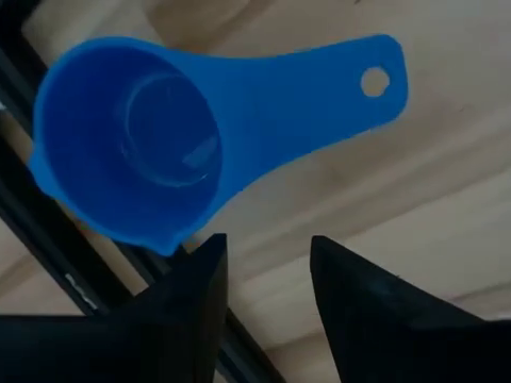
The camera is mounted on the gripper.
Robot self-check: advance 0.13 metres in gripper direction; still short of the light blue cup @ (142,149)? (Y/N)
N
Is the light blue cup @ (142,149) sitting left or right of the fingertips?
left
